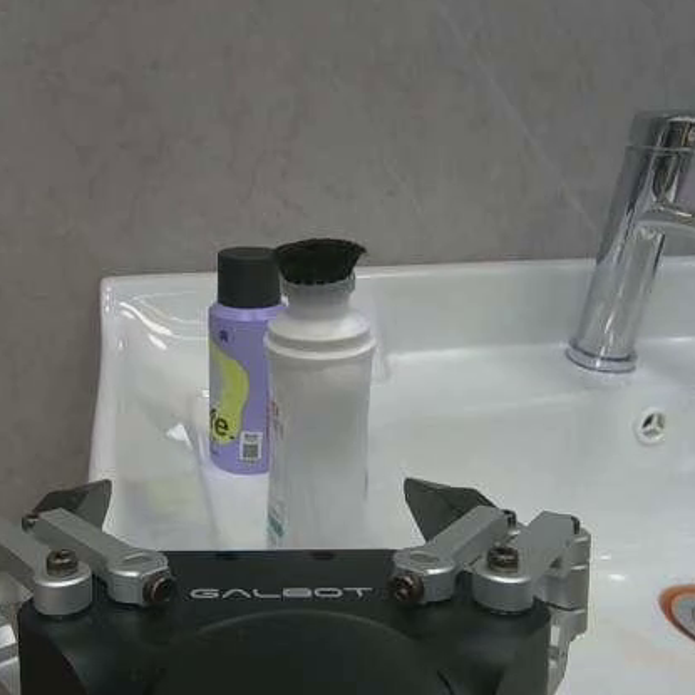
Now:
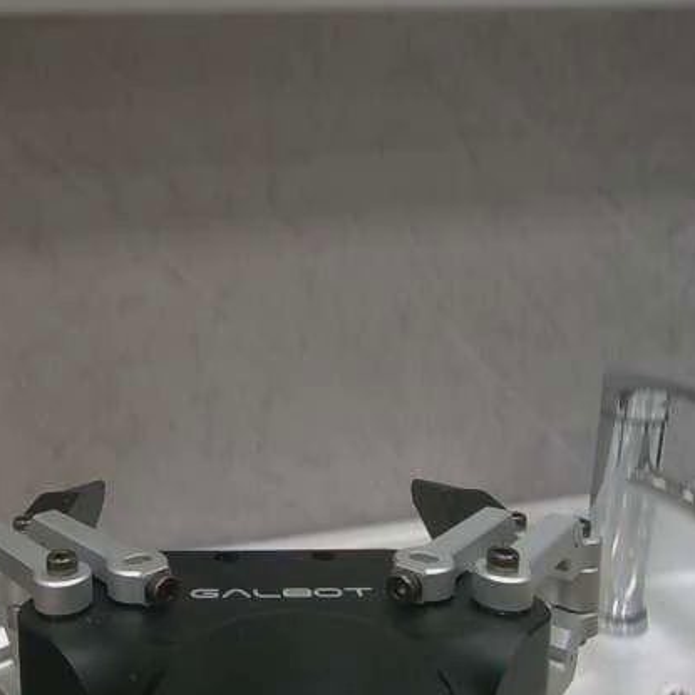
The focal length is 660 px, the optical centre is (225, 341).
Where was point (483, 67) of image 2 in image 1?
out of view
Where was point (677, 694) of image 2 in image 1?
[655, 417]
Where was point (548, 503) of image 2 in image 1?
[557, 262]
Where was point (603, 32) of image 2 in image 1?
out of view
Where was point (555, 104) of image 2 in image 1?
out of view
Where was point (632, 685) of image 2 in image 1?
[616, 406]
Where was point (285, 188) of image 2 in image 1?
out of view
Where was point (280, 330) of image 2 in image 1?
[314, 49]
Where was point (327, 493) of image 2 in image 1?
[345, 229]
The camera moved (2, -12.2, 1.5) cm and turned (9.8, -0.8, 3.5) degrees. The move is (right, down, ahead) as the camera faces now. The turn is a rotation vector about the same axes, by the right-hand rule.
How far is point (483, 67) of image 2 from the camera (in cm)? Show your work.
In image 1: out of view, so can't triangulate
Estimated depth ≈ 47.4 cm
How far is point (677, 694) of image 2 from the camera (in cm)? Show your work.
In image 1: (655, 417)
Lens distortion: small
With the camera's turn undone = (655, 417) rotated by (-9.8, 0.8, -3.5) degrees = (690, 508)
Parallax in y = 508 - 694 = -186 px
Pixels from centre = 508 - 341 = 167 px
Depth = (focal length * move down - pixels from centre * move ahead) / parallax = (660 * (-12.2) - 167 * 1.5) / (-186) = (-8052 - 250.5) / (-186) = -8302.5 / (-186) = 44.6 cm
